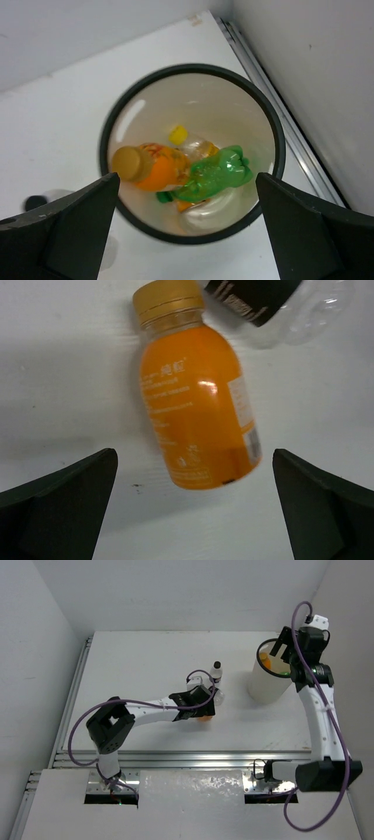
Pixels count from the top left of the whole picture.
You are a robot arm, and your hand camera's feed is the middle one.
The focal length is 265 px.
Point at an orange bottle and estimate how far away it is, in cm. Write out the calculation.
Pixel: (196, 415)
Opposite edges: (142, 395), (241, 369)
Size in pixels = sqrt((241 - 142)^2 + (395 - 369)^2) = 102 px
Real size: about 5.9 cm
Distance = focal length * real size / size in pixels = 265 * 5.9 / 102 = 15.3 cm
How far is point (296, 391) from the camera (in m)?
0.224
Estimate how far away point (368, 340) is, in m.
0.235
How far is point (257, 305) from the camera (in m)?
0.152
